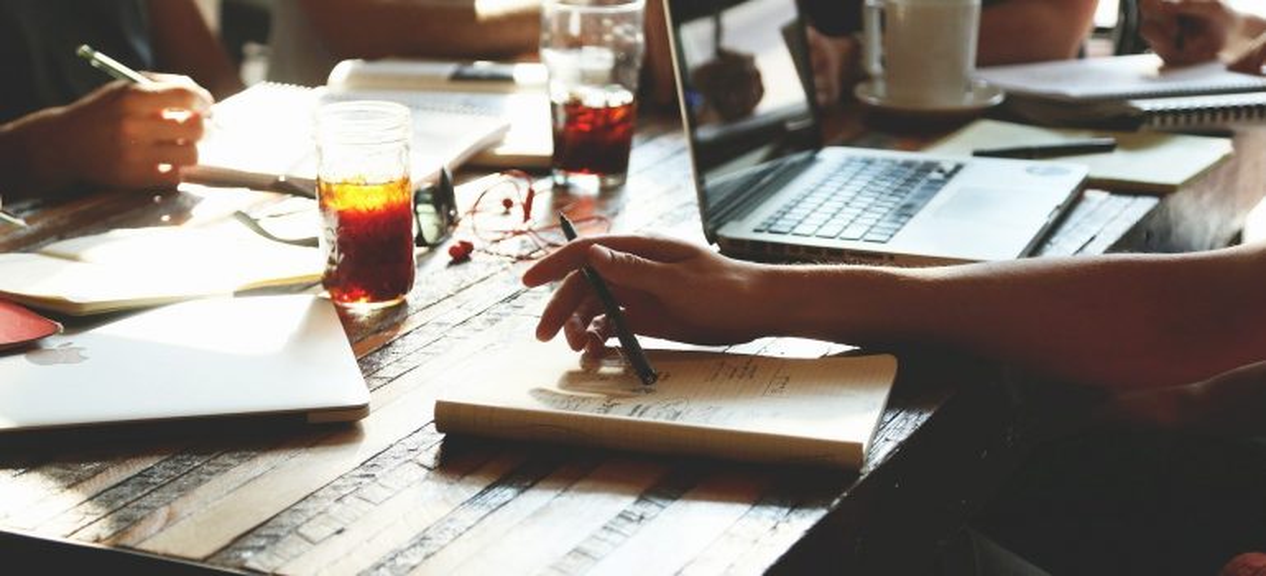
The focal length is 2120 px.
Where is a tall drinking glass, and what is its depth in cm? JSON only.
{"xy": [365, 203], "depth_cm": 118.0}
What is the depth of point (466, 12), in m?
1.795
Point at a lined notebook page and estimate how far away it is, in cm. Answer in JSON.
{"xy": [679, 404], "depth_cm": 102.1}
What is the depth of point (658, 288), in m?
1.092
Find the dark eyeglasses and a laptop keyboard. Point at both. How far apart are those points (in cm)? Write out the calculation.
Dark eyeglasses: at (423, 211), depth ≈ 128.8 cm
Laptop keyboard: at (862, 199), depth ≈ 137.7 cm
Offset across the image ≈ 27.6 cm
Depth offset = 137.7 - 128.8 = 8.9 cm
Distance = √(offset across the image² + depth offset²) = √(27.6² + 8.9²) = 29.0 cm
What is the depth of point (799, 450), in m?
0.981
